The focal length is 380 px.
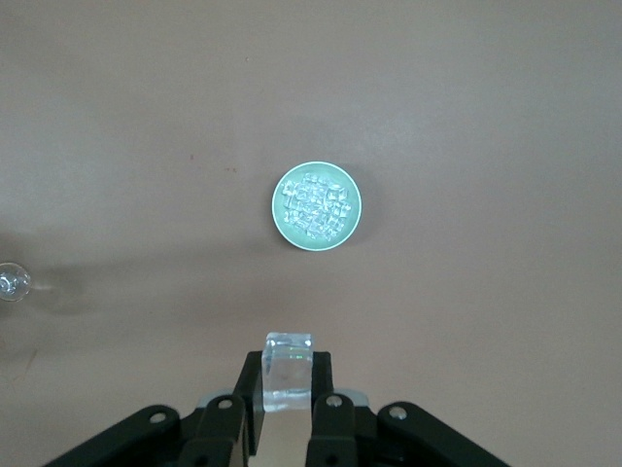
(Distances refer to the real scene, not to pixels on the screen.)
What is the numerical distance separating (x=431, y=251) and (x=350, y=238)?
0.454 feet

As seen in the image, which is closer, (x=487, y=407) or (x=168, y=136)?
(x=168, y=136)

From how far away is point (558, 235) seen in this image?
2.044ft

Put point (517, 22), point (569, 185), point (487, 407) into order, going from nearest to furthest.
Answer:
point (517, 22), point (569, 185), point (487, 407)

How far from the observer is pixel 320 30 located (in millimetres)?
575

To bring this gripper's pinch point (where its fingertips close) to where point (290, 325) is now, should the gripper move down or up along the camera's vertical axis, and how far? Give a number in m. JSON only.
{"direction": "down", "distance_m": 0.095}

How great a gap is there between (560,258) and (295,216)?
0.451 meters

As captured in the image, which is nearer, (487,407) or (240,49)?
(240,49)

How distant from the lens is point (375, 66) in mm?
584

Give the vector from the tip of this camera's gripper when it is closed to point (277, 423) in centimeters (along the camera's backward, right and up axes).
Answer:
(-51.1, -5.4, -28.0)

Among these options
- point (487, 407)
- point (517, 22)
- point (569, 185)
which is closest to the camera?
point (517, 22)

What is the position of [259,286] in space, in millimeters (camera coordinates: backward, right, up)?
(-637, -92, -87)

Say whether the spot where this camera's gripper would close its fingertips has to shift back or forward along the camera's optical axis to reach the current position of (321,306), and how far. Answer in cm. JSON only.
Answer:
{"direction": "forward", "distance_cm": 47.8}

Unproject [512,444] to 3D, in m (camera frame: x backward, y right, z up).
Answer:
(-0.685, 0.367, -0.384)

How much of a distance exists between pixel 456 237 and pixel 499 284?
112 mm

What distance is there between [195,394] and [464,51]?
0.728 metres

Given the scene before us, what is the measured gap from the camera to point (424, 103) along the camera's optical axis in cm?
59.2

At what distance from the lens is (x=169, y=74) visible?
58.5cm

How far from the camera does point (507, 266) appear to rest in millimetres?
631

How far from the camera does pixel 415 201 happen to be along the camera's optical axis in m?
0.615

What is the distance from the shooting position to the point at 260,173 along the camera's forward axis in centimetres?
60.9

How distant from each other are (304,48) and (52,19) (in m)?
0.388

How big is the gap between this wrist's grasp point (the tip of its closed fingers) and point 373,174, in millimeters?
484

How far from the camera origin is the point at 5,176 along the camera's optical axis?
0.611 metres

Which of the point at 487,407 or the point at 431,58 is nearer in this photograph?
the point at 431,58

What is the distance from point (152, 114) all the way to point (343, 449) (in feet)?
2.031

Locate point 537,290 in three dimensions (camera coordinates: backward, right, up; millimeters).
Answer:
(-638, 384, -95)
